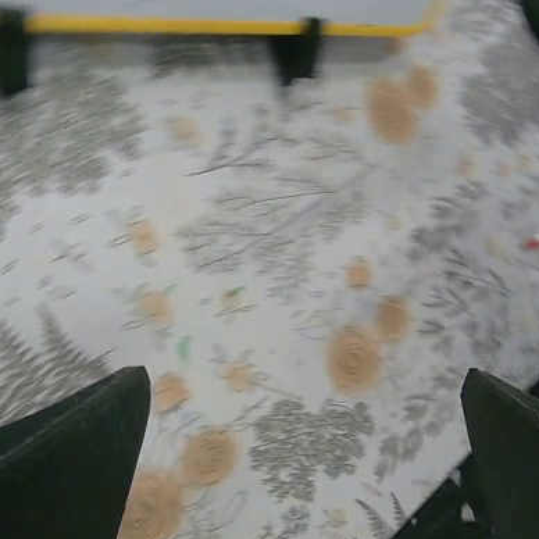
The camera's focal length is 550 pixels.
distance from fingertips to the board seen at [138, 4] ... 19.3 cm
the black clip seen at [9, 42] distance along gripper axis ... 13.4 cm
the black clip seen at [9, 42] sideways correction ... 11.8 cm left
